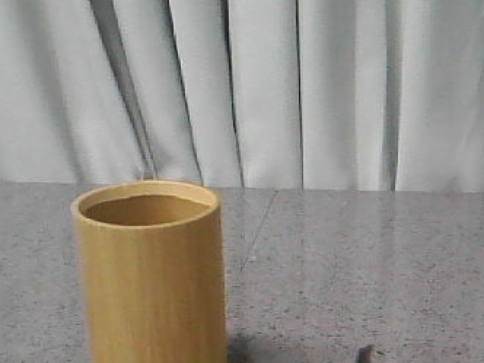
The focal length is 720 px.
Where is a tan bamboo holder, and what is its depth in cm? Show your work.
Location: (150, 238)
Edges: (86, 314), (223, 297)
Apparent size = √((223 - 86)² + (314 - 297)²) = 138 px
Physical size ≈ 7.9 cm
Depth = focal length × physical size / apparent size = 720 × 7.9 / 138 = 41.2 cm
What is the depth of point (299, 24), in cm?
77.6
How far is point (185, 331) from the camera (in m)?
0.406
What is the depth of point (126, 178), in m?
0.859
